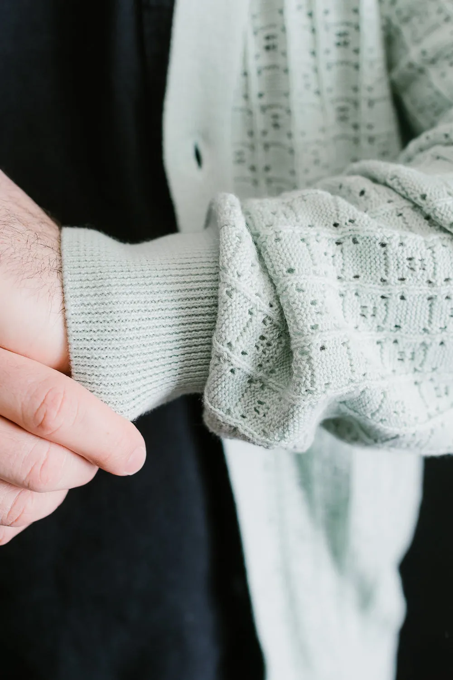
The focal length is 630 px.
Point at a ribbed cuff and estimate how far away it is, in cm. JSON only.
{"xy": [140, 315], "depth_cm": 25.1}
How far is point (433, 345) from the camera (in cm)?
26.3
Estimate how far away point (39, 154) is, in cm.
34.9
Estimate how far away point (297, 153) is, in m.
0.346
